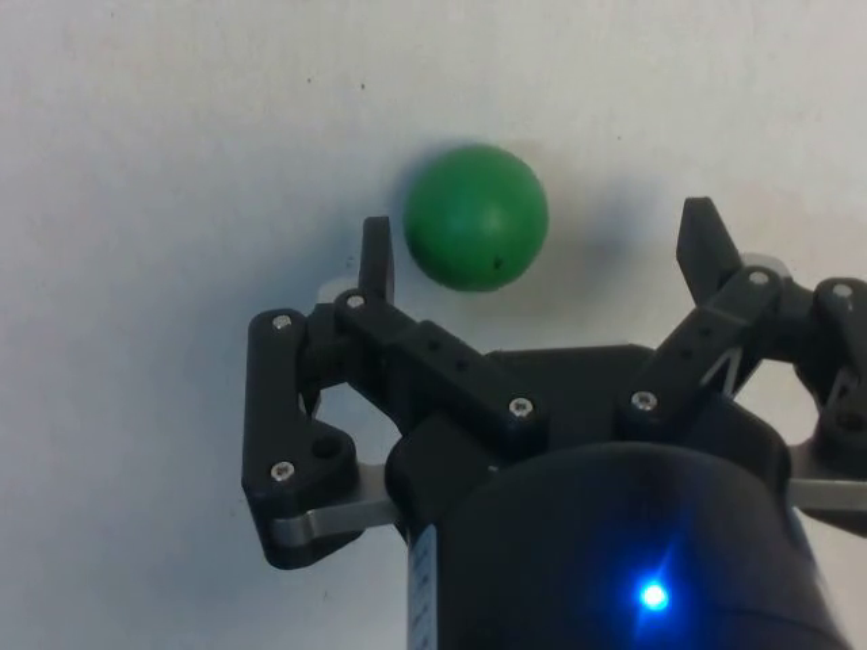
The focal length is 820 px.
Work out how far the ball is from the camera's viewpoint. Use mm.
That's 235 millimeters.

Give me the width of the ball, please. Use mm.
I'd put it at 43 millimeters.

